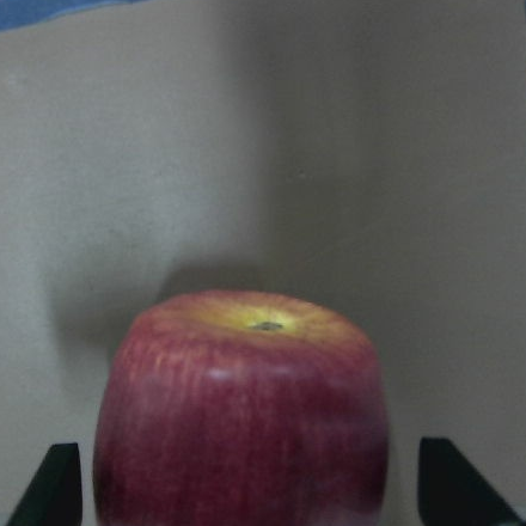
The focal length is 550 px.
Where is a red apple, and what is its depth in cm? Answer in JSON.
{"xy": [243, 428], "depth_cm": 12.1}
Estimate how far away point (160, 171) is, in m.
0.171
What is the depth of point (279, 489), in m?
0.121
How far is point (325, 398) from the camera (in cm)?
12.8
